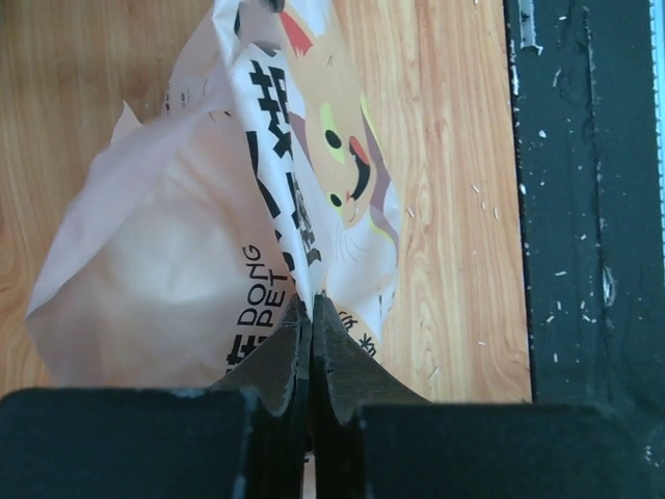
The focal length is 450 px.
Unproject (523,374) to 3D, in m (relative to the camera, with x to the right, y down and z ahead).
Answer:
(0.145, 0.096, 0.346)

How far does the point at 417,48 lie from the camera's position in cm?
32.2

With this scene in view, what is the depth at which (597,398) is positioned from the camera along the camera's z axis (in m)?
0.356

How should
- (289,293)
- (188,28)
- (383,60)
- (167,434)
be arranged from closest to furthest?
(167,434)
(289,293)
(188,28)
(383,60)

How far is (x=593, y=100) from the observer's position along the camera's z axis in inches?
13.63

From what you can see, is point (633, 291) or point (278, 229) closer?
point (278, 229)

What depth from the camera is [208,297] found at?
5.80 inches

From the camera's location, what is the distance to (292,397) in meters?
0.072

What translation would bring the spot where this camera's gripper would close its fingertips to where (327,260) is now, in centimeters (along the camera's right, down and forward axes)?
(0.5, -1.5, 1.2)

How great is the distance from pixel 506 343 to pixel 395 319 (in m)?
0.091

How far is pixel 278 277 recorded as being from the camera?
148 mm

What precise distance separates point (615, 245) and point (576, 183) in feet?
0.193

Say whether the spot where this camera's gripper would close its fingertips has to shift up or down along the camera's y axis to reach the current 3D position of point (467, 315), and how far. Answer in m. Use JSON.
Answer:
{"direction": "down", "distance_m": 0.030}

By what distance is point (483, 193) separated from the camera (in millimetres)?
335

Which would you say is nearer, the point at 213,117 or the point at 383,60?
the point at 213,117

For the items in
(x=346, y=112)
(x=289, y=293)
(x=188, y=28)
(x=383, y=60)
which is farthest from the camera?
(x=383, y=60)

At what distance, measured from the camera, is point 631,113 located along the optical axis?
35.3 cm

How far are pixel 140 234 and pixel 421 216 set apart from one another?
8.74 inches

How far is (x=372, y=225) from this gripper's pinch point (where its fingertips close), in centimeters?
7.6

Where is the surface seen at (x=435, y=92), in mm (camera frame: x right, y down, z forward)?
(74, -113, 326)

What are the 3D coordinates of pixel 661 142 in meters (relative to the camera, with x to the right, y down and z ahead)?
(0.258, -0.084, 0.359)

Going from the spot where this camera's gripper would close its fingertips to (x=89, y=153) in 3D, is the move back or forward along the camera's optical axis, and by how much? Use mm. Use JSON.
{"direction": "forward", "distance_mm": 132}

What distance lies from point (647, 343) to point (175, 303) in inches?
14.79

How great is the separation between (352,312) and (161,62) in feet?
0.716

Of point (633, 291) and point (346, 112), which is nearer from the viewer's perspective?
point (346, 112)

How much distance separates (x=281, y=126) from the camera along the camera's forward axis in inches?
5.14

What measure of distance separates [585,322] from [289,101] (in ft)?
1.017
